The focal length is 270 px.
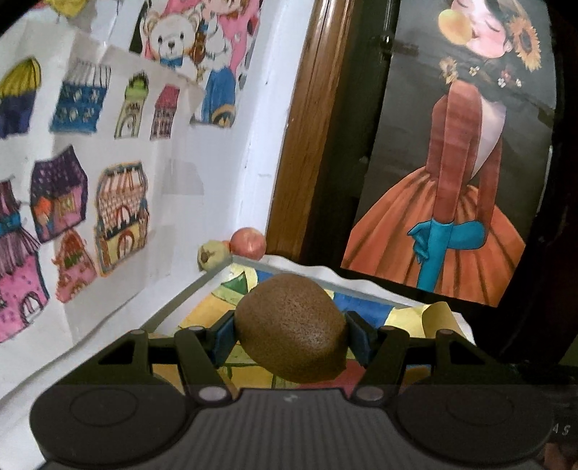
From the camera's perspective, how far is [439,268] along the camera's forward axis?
70.8cm

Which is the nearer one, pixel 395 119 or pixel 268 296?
pixel 268 296

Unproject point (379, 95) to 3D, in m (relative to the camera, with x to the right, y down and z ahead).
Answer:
(0.232, -0.404, 0.588)

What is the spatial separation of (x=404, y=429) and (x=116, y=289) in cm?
28.1

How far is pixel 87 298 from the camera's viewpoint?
190mm

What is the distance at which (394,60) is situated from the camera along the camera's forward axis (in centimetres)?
54.2

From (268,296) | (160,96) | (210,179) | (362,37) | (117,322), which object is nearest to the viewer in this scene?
(268,296)

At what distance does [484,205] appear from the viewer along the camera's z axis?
0.62 m

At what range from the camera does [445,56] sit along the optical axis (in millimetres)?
501

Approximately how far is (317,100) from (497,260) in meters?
0.71

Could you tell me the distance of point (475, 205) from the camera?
62.7 centimetres

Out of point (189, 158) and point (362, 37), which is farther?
point (362, 37)

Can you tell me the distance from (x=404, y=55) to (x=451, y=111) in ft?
0.65

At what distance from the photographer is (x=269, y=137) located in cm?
48.2

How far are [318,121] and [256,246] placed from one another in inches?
10.11

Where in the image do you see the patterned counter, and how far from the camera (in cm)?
(361, 302), 40.4 cm

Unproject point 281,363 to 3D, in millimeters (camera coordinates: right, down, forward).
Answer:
(-5, 53, 119)

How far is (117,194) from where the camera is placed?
0.21 m
